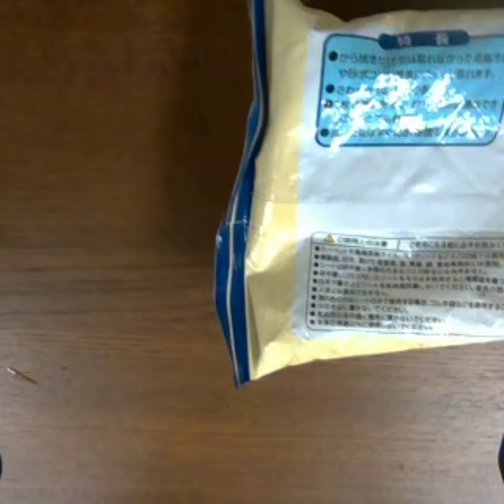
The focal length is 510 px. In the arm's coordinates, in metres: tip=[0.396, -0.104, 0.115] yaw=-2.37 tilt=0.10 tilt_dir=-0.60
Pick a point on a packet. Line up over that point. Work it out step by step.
Packet: at (495, 186)
Spot straight below the gripper: (256, 272)
Offset right in the picture ≈ 0.077 m
Offset up in the picture ≈ 0.030 m
Picture right, in the arm's axes = (cos(yaw), sin(yaw)) = (cos(-2.37), sin(-2.37)) = (-0.717, -0.697)
Picture up, in the arm's axes = (-sin(yaw), cos(yaw)) = (0.697, -0.717)
Move = offset right × picture right + offset up × picture up = 0.077 × (-0.717, -0.697) + 0.030 × (0.697, -0.717) = (-0.034, -0.075) m
Goal = tip + move = (0.396, -0.104) + (-0.034, -0.075) = (0.362, -0.179) m
Length of the move = √((-0.034)² + (-0.075)²) = 0.082 m
Lined up before moving (within 0.02 m)? 0.082 ≥ 0.02, so no
